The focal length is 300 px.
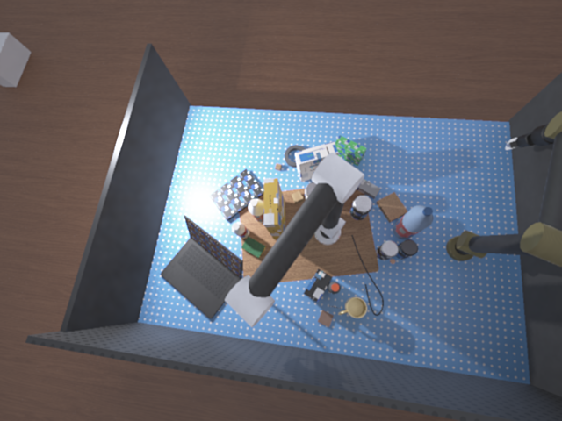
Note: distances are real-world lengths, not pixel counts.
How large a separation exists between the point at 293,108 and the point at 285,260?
5.985 feet

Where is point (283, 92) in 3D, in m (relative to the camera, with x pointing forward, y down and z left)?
(2.362, -0.924, -0.017)

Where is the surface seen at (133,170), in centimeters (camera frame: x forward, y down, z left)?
(122.2, -16.2, 59.5)

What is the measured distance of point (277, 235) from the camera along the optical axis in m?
1.309

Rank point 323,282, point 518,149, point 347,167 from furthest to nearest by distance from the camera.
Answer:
1. point 518,149
2. point 323,282
3. point 347,167

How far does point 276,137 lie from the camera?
1.539 metres

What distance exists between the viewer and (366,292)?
128.1 cm

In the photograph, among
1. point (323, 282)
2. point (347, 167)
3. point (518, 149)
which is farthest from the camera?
point (518, 149)

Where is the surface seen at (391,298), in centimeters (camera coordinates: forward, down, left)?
(126.9, 37.1, -46.3)

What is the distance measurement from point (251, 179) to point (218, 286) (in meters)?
0.522

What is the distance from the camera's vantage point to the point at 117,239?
1162 millimetres

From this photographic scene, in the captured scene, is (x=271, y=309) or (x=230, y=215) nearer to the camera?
(x=271, y=309)

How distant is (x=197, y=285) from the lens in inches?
53.54

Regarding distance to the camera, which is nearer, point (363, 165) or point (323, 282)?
point (323, 282)

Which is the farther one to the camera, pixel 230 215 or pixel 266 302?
pixel 230 215

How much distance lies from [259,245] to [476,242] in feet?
2.780

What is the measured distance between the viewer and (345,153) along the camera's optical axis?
1411 millimetres

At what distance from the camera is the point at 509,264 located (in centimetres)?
125.7

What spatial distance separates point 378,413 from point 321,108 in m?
2.023

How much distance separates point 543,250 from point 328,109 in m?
1.798

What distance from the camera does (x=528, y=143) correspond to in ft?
3.494

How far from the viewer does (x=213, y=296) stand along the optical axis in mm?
1339

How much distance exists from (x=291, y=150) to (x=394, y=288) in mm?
793
